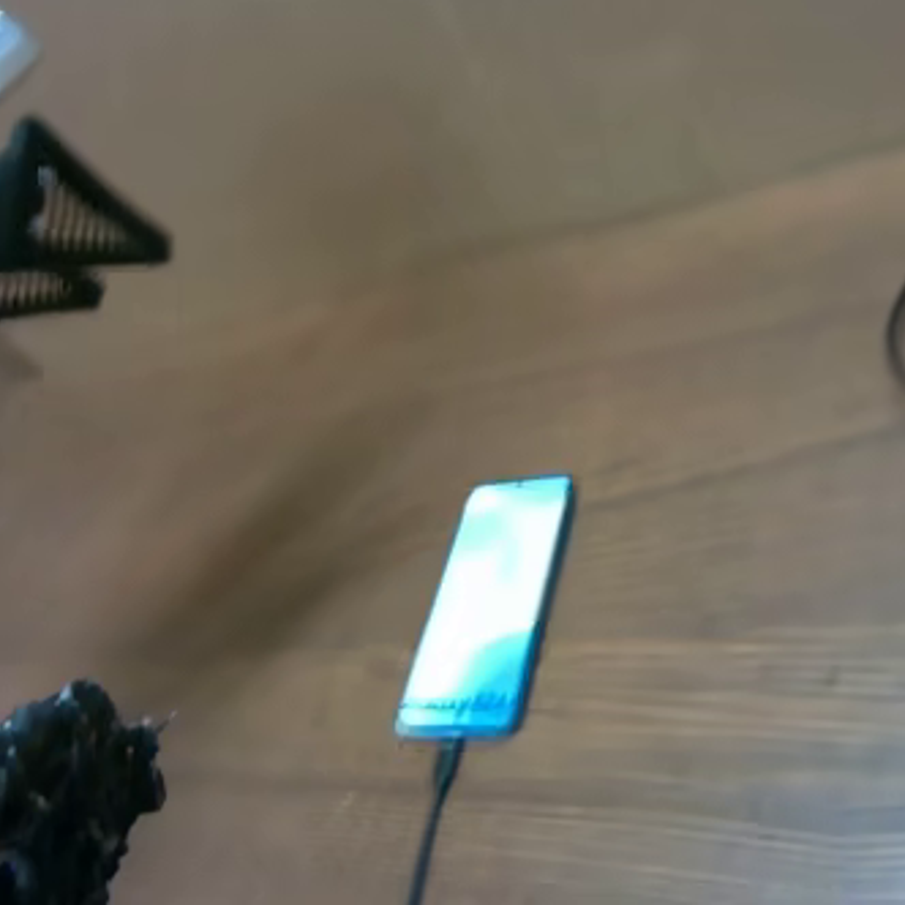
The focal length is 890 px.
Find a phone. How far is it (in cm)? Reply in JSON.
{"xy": [464, 699], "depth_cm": 46.7}
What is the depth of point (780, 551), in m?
0.451
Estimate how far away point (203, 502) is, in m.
0.726
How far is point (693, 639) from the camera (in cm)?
43.9
